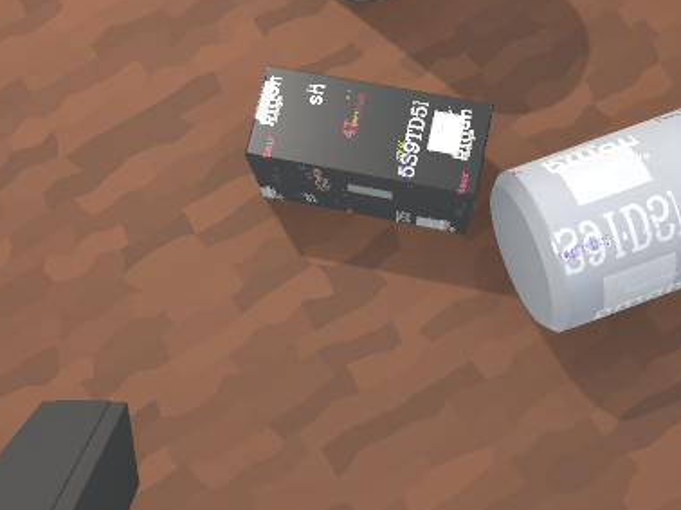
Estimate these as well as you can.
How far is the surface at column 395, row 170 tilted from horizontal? 2 degrees
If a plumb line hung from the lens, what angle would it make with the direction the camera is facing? 16 degrees
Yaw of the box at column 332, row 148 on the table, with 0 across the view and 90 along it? 12 degrees
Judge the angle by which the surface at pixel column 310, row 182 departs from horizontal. 90 degrees
